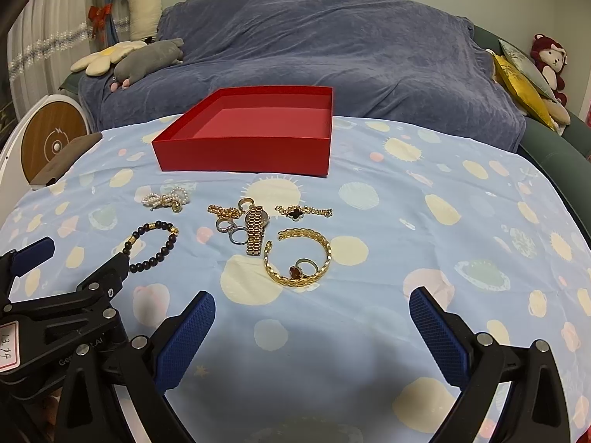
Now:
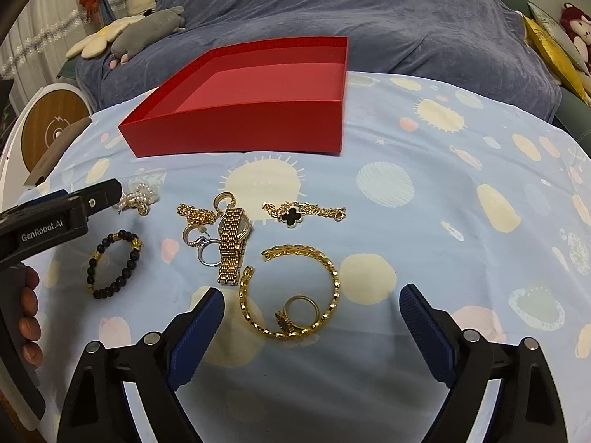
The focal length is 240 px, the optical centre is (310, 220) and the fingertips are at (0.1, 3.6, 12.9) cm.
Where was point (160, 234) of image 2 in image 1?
[195, 224]
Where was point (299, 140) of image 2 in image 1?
[297, 166]
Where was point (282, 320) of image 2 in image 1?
[294, 271]
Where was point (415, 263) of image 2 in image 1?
[381, 243]
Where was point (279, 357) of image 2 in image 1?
[294, 297]
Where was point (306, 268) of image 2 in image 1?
[308, 242]
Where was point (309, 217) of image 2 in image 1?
[307, 214]
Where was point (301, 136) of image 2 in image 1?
[300, 162]
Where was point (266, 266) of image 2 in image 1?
[280, 242]
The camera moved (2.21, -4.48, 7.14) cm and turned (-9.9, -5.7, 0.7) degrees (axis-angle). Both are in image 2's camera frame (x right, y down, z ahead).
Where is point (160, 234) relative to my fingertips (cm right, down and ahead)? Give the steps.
Match in image 1: (195, 224)
Lens distortion: too large to triangulate
Estimated depth ≈ 16.0 cm
Right of the camera ≈ -11.6 cm
Down from the camera ≈ 1.1 cm
Offset = (right, down, depth) - fingertips = (-11.6, 1.1, 16.0) - (0.1, 3.6, 12.9) = (-11.7, -2.5, 3.1) cm
Between the fingers? no
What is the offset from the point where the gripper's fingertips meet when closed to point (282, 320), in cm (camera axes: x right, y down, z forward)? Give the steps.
Match in image 1: (294, 271)
Lens distortion: small
Without the rotation = (294, 271) rotated by (9.9, 5.7, -0.7) degrees = (318, 229)
Disparity in y = 229 - 320 = -91 px
Pixels from centre = 229 - 220 = 9 px
Depth = (focal length × move down - pixels from centre × move ahead) / disparity = (240 × (-4.48) - 9 × 7.14) / (-91) = (-1075.2 - 64.26) / (-91) = -1139.46 / (-91) = 12.5 cm
Right of the camera ≈ -1.6 cm
Down from the camera ≈ 5.6 cm
Offset = (right, down, depth) - fingertips = (-1.6, 5.6, 12.5) - (0.1, 3.6, 12.9) = (-1.7, 2.0, -0.4) cm
Between the fingers? maybe
